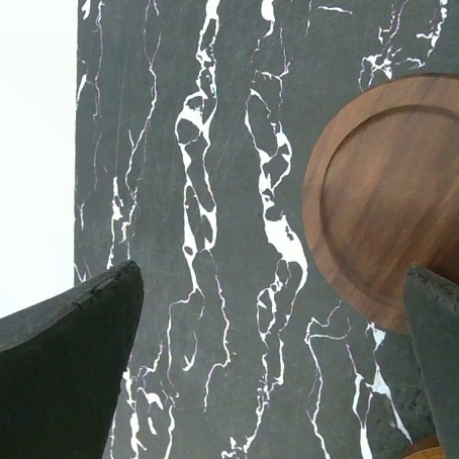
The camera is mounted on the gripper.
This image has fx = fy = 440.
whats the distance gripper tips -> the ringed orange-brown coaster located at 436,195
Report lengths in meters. approx 0.061 m
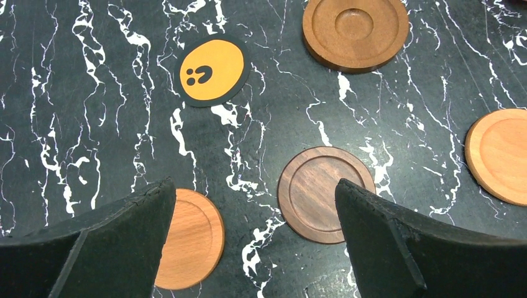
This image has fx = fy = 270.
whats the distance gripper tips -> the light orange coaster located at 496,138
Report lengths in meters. approx 0.245 m
